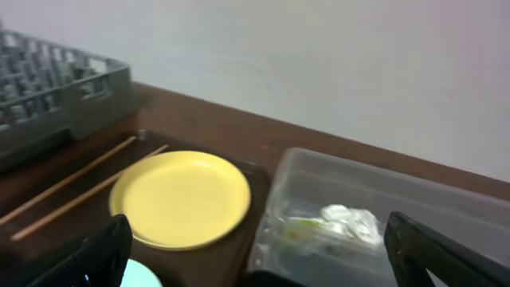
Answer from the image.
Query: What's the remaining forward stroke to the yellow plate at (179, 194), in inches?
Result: 9.5 inches
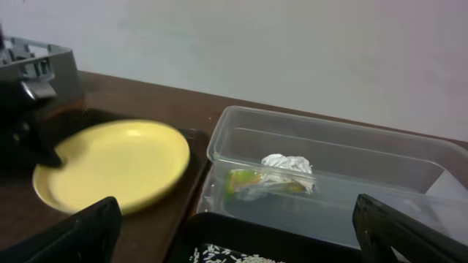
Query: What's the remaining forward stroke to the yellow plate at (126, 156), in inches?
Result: 9.7 inches
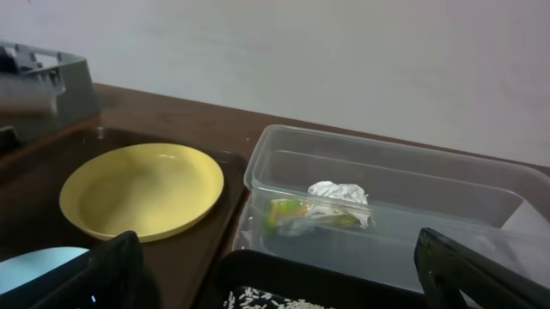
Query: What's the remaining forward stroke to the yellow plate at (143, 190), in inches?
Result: 9.2 inches
